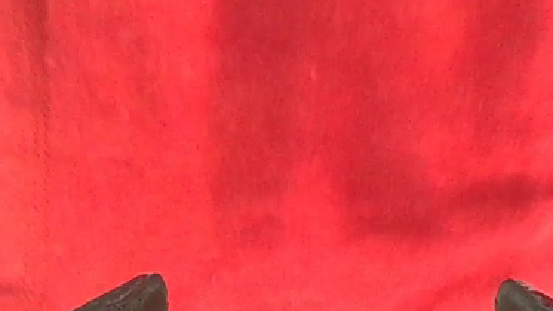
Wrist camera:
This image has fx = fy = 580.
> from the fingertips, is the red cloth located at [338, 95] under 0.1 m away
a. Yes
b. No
a.
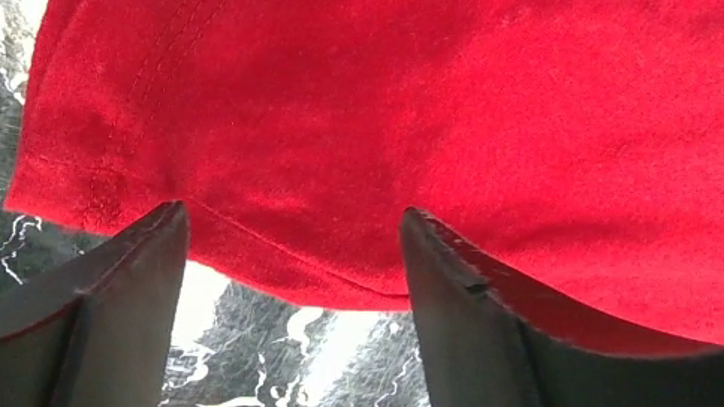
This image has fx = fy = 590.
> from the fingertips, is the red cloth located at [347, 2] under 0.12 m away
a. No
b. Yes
b.
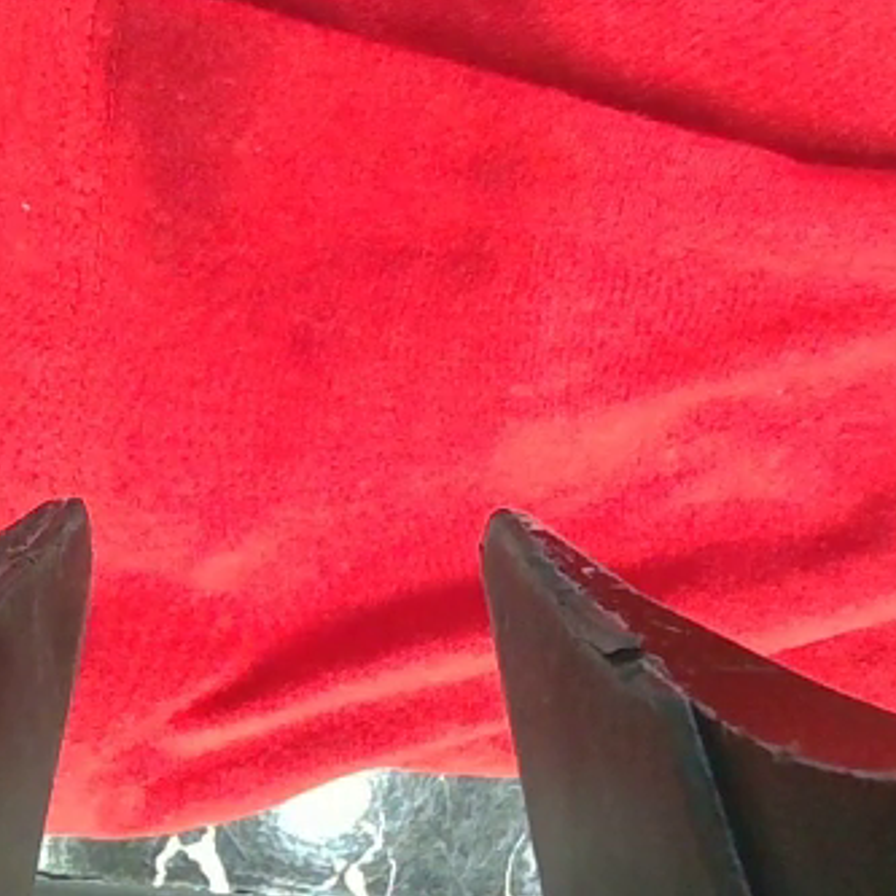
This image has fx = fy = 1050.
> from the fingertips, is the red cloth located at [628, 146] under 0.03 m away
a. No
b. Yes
a.
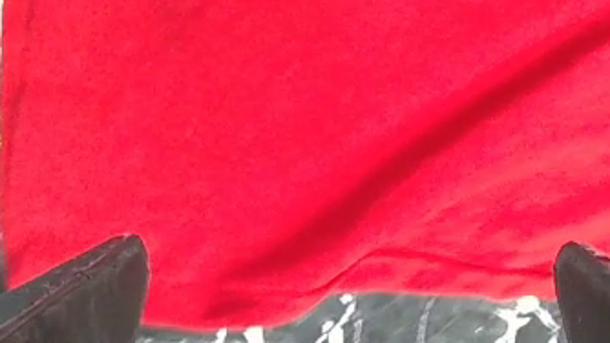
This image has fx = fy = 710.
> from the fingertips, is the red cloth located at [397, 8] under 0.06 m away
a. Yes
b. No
b.
